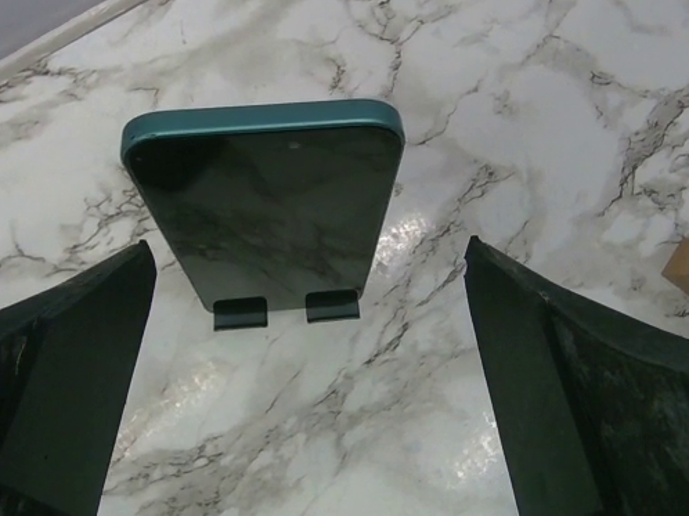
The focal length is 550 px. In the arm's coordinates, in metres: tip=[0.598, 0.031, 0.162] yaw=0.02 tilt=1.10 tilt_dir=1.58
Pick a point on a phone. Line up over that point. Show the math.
Phone: pixel (266, 198)
Going straight down, the gripper lands at: (311, 275)
Gap right in the picture ≈ -0.013 m
Gap up in the picture ≈ 0.017 m
Picture right, in the arm's axes = (cos(yaw), sin(yaw)) = (cos(0.02), sin(0.02)) = (1.000, 0.020)
Picture up, in the arm's axes = (-sin(yaw), cos(yaw)) = (-0.020, 1.000)
Move = gap right * picture right + gap up * picture up = -0.013 * (1.000, 0.020) + 0.017 * (-0.020, 1.000) = (-0.013, 0.017) m
New position = tip + move = (0.598, 0.031) + (-0.013, 0.017) = (0.585, 0.048) m
Distance to move = sqrt((-0.013)^2 + 0.017^2) = 0.021 m
Lined up before the move (within 0.02 m)? 0.021 >= 0.02, so no
